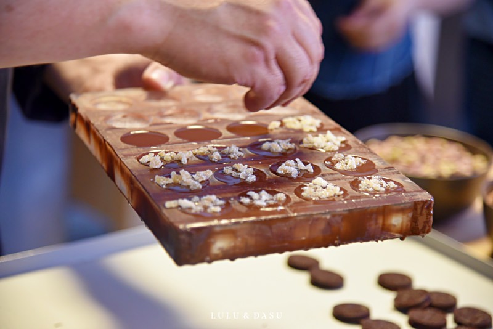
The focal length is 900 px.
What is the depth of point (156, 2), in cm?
52.7
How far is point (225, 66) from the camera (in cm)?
54.0
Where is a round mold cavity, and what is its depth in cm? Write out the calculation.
Pixel: (264, 207)
Endpoints: (236, 198), (290, 202)
Apparent size = sqrt((290 - 236)^2 + (202 - 198)^2) = 54 px
Physical size ≈ 3.1 cm
Distance from the camera = focal length * physical size / apparent size = 900 * 3.1 / 54 = 51.7 cm
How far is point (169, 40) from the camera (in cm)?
53.2
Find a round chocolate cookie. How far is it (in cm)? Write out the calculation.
Pixel: (350, 313)
Endpoints: (332, 312), (369, 313)
Apparent size = sqrt((369 - 332)^2 + (313 - 312)^2) = 37 px
Physical size ≈ 2.5 cm
Distance from the camera = focal length * physical size / apparent size = 900 * 2.5 / 37 = 60.8 cm
